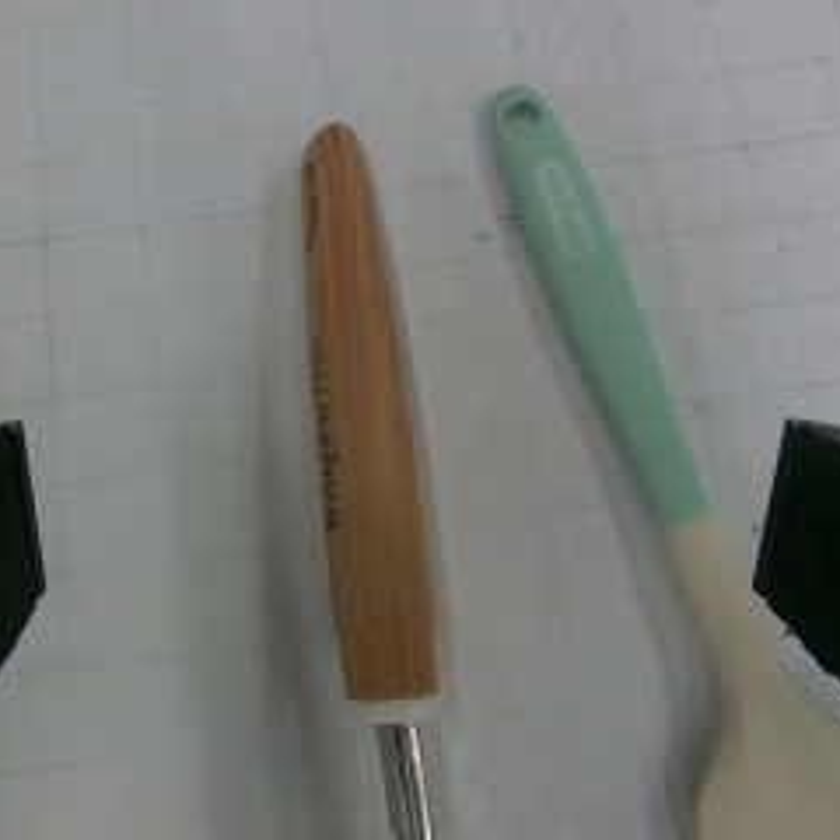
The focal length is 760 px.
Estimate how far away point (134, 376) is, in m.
0.173
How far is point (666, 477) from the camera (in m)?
0.154
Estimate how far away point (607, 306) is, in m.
0.162
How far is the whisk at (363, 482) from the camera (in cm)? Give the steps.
Actual size ≈ 2.0 cm
Edge pixels: (320, 488), (421, 476)
Size in pixels = sqrt((421 - 320)^2 + (488 - 476)^2) = 102 px
Depth = focal length * actual size / size in pixels = 760 * 2.0 / 102 = 14.9 cm
